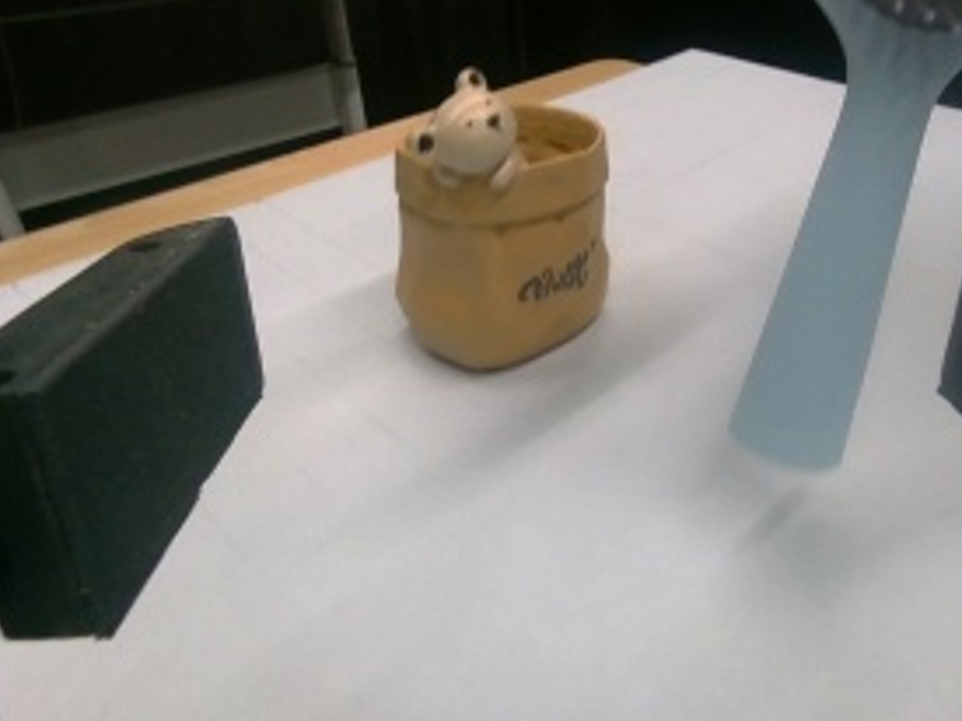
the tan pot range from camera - 10 inches
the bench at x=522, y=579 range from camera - 8 inches
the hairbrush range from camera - 7 inches
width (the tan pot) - 3 inches
